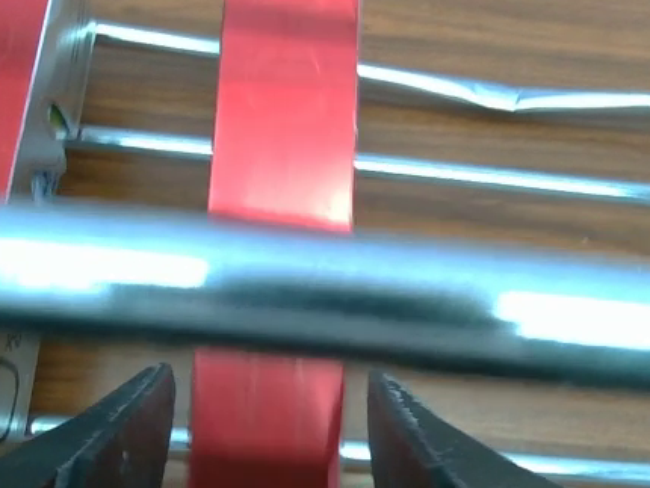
**Question:** Depth estimate for the spot at <359, 472>, please.
**Answer:** about 0.213 metres

**Question:** what is distance between the spot at <408, 384> and the spot at <254, 103>
**Answer:** about 0.122 metres

**Question:** Depth estimate for the spot at <408, 384>, please.
**Answer:** about 0.229 metres

**Question:** does the spot at <254, 103> sit closer to the lens than the spot at <268, 366> does
(Y/N)
**Answer:** N

**Question:** 0.6 metres: is the spot at <179, 88> farther than that from the camera? (Y/N)
**Answer:** N

**Question:** What's the distance from my viewpoint to the spot at <328, 94>?
**Answer:** about 0.179 metres

**Question:** From this vantage point, how far off is the spot at <492, 405>?
**Answer:** about 0.228 metres

